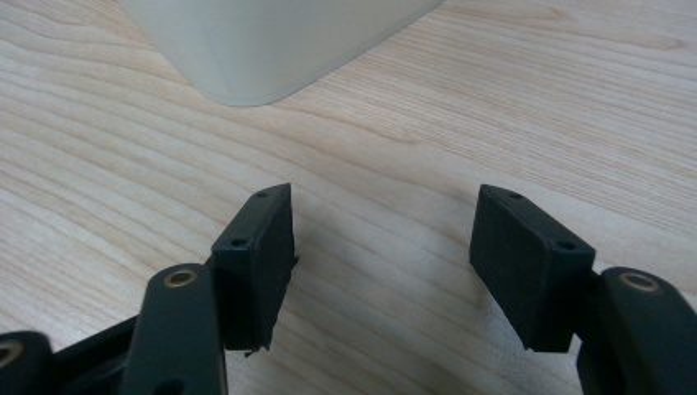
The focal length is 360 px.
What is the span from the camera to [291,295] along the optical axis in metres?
0.105

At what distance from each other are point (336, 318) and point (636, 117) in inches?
5.36

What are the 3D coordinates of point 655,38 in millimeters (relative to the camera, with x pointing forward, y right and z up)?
(157, 136, 70)

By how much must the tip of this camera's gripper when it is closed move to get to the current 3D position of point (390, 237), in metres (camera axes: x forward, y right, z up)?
(0.001, 0.005, -0.006)

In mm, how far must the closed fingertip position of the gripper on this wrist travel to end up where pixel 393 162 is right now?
25

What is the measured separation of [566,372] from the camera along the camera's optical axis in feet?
0.305

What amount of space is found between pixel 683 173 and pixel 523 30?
85 millimetres

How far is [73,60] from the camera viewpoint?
0.497 feet

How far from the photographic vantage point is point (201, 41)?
110 millimetres

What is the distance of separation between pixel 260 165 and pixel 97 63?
0.300 ft

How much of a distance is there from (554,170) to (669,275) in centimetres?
4.5

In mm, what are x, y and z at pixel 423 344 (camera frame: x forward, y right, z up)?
(98, 21, -41)

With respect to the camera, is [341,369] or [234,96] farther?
[234,96]

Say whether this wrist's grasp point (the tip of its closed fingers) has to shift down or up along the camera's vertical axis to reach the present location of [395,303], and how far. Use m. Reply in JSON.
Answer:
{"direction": "down", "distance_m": 0.024}

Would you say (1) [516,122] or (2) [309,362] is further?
(1) [516,122]

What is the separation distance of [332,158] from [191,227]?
52 mm

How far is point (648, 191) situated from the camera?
121 millimetres

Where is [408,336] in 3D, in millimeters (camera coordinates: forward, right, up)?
(99, 17, -39)

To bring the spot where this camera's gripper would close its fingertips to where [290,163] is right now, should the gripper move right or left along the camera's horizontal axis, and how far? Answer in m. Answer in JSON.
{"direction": "left", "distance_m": 0.029}

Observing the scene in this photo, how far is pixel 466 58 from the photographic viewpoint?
5.98 inches

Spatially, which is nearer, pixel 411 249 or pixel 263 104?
pixel 411 249

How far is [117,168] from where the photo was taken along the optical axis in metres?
0.126

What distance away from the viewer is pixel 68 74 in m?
0.147

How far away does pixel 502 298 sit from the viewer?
8.0cm

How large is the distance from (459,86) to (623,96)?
65 millimetres
